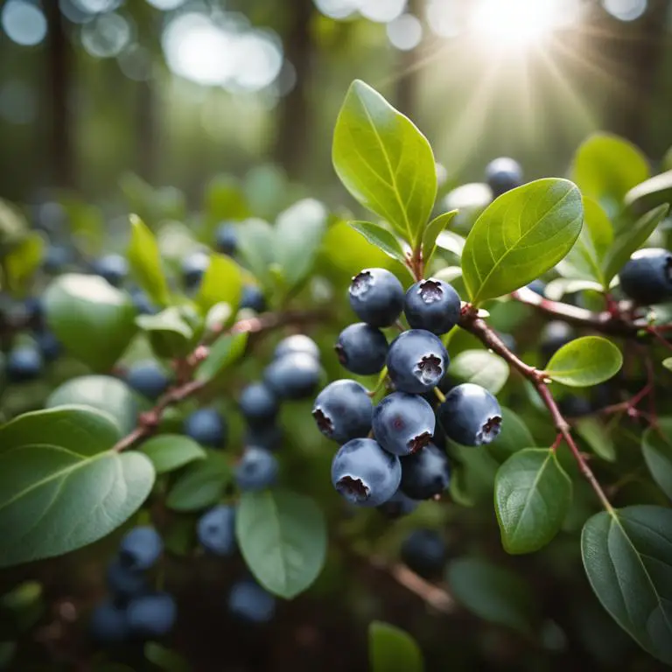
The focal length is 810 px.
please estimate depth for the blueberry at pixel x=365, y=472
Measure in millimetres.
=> Around 140 millimetres
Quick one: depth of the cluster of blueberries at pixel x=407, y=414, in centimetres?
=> Around 13.8 centimetres
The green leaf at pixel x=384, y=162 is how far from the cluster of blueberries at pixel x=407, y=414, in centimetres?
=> Around 4.9 centimetres
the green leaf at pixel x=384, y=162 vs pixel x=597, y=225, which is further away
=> Pixel x=597, y=225
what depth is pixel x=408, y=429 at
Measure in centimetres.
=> Around 13.7 centimetres
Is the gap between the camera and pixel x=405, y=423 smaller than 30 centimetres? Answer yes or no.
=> Yes
